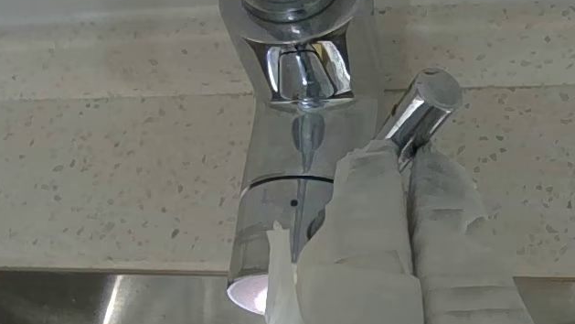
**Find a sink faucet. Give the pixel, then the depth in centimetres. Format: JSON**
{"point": [295, 53], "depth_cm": 18.1}

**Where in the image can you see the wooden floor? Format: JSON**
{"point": null}

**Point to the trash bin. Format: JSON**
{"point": null}

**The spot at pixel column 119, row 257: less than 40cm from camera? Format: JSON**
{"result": true}

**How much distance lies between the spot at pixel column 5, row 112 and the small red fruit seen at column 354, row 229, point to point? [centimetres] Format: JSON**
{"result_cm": null}

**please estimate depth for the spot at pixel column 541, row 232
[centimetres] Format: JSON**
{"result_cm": 24.3}

